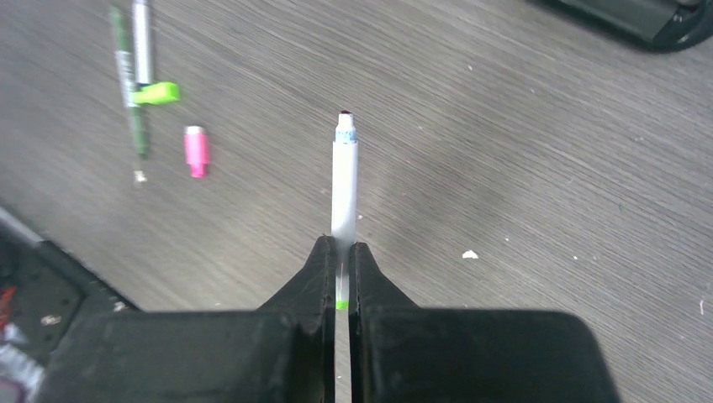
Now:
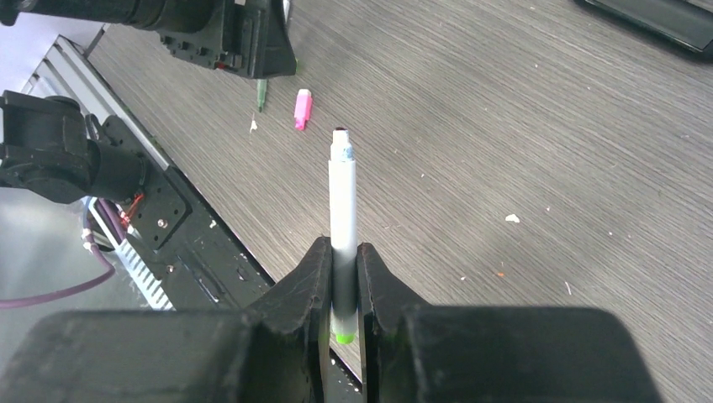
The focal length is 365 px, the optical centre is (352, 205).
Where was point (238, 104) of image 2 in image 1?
[112, 151]
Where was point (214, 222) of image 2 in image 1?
[121, 305]
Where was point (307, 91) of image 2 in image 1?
[198, 129]
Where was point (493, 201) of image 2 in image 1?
[445, 238]
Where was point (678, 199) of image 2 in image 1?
[639, 211]
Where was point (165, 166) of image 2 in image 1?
[35, 243]
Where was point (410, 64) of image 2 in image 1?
[320, 78]
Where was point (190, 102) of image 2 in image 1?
[46, 153]
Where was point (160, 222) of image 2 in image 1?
[47, 318]
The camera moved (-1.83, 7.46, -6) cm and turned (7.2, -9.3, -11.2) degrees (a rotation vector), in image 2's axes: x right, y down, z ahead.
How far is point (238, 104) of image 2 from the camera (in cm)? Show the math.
Match in image 1: (112, 151)
Lens distortion: small
Corrected for the turn = (112, 151) rotated by (-7.2, 9.3, 11.2) degrees = (201, 164)
Parallax in y = 164 - 104 = 60 px
Pixels from centre = 164 - 205 = -41 px
Depth = (focal length * move down - pixels from centre * move ahead) / parallax = (365 * 7.46 - (-41) * (-6)) / 60 = (2722.9 - 246) / 60 = 2476.9 / 60 = 41.3 cm
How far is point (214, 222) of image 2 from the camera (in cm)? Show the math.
Match in image 1: (121, 305)
Lens distortion: small
Corrected for the turn = (121, 305) rotated by (-7.2, 9.3, 11.2) degrees = (173, 305)
Parallax in y = 305 - 222 = 83 px
Pixels from centre = 305 - 205 = 100 px
Depth = (focal length * move down - pixels from centre * move ahead) / parallax = (365 * 7.46 - 100 * (-6)) / 83 = (2722.9 - (-600)) / 83 = 3322.9 / 83 = 40.0 cm
